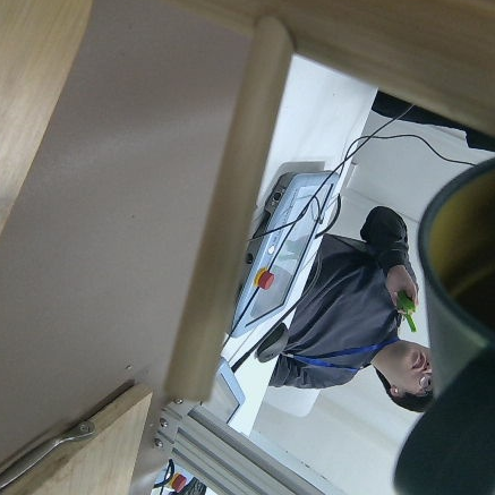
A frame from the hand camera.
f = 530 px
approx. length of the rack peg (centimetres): 8
